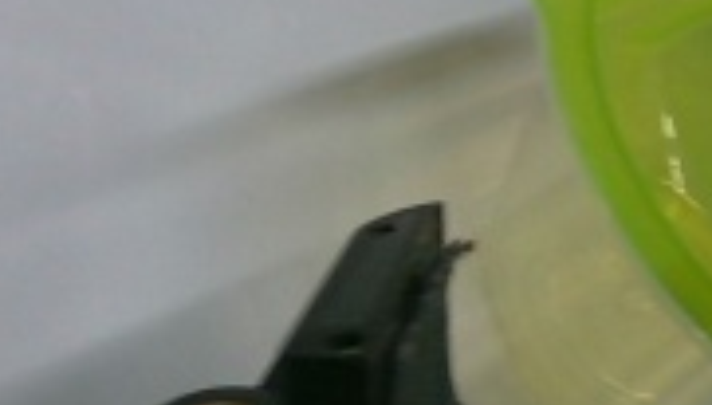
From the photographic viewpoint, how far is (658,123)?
11.6 cm

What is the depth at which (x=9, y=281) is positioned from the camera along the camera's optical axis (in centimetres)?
14.9

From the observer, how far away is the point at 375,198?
17.4 centimetres

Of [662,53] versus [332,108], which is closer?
[662,53]

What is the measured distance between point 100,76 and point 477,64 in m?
0.08

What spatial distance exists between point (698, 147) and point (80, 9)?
12.0 centimetres

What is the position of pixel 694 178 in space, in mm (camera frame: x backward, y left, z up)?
(-115, -48, 4)

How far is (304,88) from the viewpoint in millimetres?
183

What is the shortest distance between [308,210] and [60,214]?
0.04 meters

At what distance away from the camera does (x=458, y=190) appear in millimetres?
180

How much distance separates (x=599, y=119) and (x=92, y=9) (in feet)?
0.38

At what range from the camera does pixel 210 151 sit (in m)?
0.17

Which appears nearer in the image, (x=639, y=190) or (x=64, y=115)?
(x=639, y=190)

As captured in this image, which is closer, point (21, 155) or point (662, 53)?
point (662, 53)

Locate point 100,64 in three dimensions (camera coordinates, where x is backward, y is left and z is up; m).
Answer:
(-0.173, 0.046, 0.025)

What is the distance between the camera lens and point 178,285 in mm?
155

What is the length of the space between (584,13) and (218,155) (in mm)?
84

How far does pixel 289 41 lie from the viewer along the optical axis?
0.618 feet

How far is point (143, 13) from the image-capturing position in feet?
0.60

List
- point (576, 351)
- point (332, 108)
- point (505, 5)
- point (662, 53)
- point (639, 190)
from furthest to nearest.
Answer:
point (505, 5) → point (332, 108) → point (576, 351) → point (662, 53) → point (639, 190)

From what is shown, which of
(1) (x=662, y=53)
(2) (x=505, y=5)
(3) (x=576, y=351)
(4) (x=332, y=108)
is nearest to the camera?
(1) (x=662, y=53)

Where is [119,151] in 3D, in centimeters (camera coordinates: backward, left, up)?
(-16.5, 4.0, 0.9)

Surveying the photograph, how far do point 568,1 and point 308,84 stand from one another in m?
0.08
